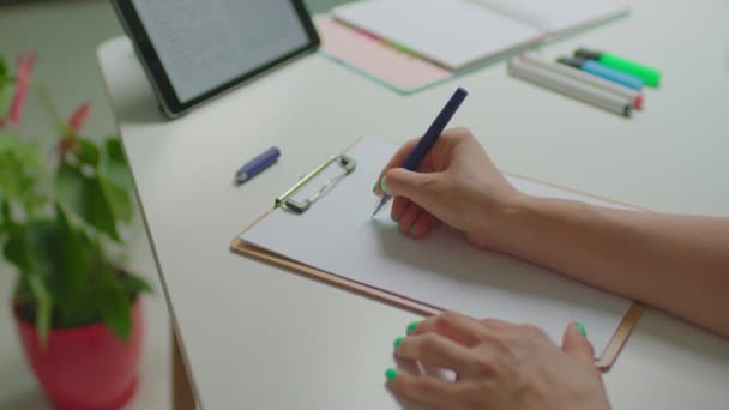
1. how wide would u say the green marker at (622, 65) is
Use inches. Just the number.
0.5
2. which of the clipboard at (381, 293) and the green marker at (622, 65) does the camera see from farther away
green marker
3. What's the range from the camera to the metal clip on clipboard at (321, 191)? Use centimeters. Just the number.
86.5
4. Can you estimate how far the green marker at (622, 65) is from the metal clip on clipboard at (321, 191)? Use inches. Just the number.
15.3
